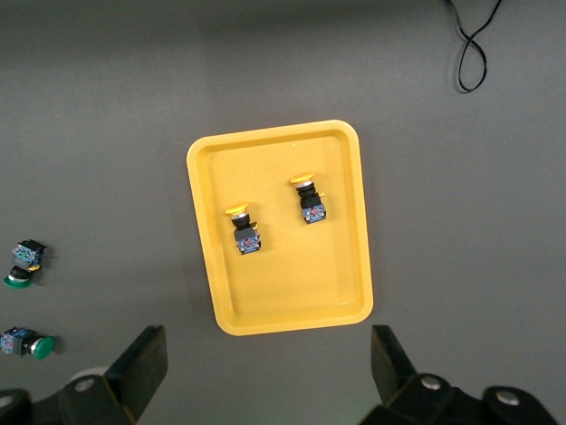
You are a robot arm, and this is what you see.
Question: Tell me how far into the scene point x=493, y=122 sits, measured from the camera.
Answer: 539 mm

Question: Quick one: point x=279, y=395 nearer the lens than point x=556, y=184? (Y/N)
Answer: N

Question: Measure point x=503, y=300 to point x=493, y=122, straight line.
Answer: 300 mm

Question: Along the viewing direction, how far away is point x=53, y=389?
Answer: 669 mm

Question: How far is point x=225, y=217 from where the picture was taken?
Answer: 586 mm

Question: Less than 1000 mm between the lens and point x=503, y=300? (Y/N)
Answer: Y

